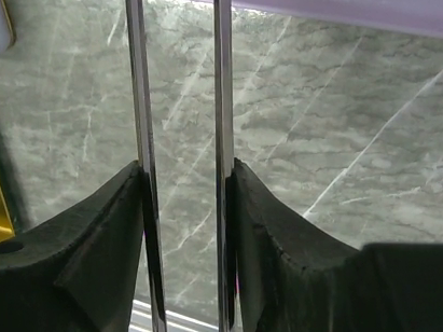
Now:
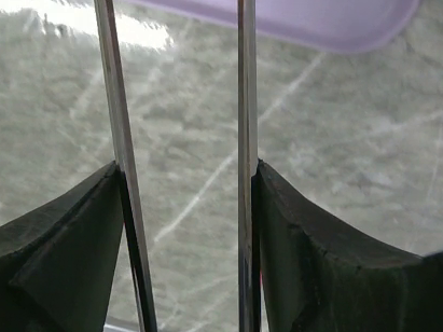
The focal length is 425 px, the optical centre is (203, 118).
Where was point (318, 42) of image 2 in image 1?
out of view
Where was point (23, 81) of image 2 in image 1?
[112, 94]
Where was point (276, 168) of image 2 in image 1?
[405, 182]
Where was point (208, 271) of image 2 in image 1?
hidden
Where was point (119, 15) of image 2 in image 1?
[205, 17]
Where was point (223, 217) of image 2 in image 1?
[340, 232]
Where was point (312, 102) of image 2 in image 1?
out of view
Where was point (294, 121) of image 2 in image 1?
[429, 127]
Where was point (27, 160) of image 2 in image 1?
hidden
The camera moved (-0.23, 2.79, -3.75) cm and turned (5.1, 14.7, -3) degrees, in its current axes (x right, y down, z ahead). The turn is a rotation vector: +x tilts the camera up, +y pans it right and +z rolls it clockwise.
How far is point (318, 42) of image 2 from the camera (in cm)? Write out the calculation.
Match in image 1: out of view, so can't triangulate
Depth ≈ 24.4 cm
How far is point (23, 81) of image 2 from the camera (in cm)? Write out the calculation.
Match in image 1: (112, 94)
Lens distortion: small
Without the rotation = (112, 94) rotated by (-5.1, -14.7, 3) degrees = (-11, 123)
Disparity in y = 123 - 81 = 42 px
Pixels from centre = 123 - 118 = 5 px
Depth = (focal length × move down - pixels from centre × move ahead) / disparity = (425 × 2.79 - 5 × (-3.75)) / 42 = (1185.75 - (-18.75)) / 42 = 1204.5 / 42 = 28.7 cm
